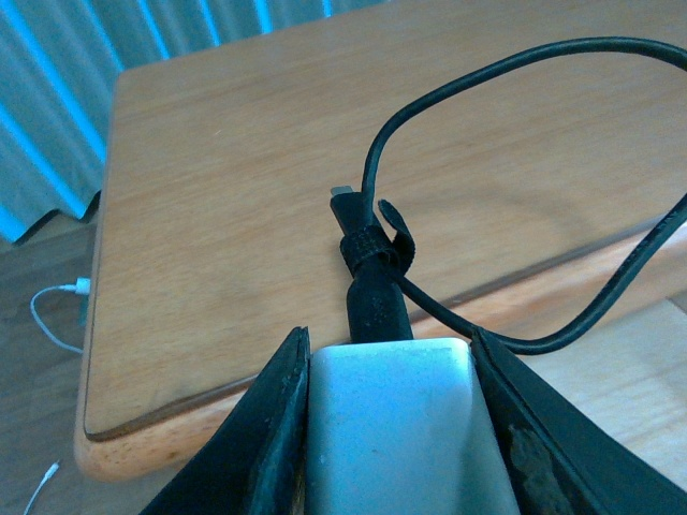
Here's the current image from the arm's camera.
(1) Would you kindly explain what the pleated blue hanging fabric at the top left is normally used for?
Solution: It looks like a curtain, which is normally used to cover a window or screen off a space.
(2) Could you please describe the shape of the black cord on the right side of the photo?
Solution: The black cord bends into a large, rounded loop.
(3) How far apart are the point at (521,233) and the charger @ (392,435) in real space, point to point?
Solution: 150 millimetres
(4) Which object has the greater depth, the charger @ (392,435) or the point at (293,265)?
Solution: the point at (293,265)
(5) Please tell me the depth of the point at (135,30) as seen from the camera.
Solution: 965 millimetres
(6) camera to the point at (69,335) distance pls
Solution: 909 millimetres
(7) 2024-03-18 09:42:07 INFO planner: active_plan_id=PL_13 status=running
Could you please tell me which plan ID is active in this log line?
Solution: The active plan ID is PL_13.
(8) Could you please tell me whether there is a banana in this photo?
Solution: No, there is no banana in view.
